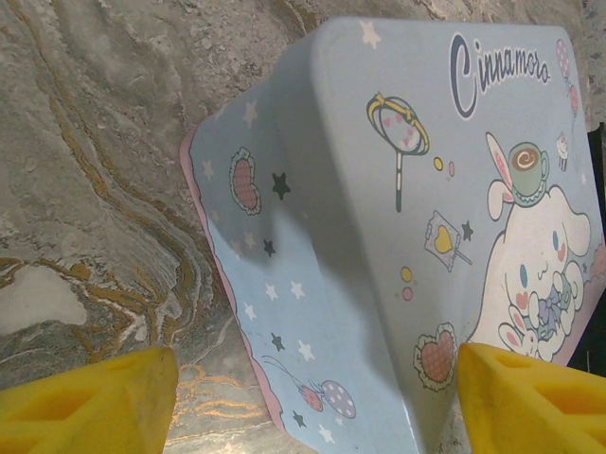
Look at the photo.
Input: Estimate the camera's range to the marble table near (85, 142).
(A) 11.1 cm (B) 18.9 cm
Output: (A) 11.1 cm
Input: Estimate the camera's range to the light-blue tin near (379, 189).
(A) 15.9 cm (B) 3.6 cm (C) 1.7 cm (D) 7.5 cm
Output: (D) 7.5 cm
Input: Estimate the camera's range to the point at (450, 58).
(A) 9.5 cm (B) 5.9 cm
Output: (A) 9.5 cm
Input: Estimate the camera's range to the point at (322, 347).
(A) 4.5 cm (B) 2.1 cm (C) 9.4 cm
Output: (C) 9.4 cm
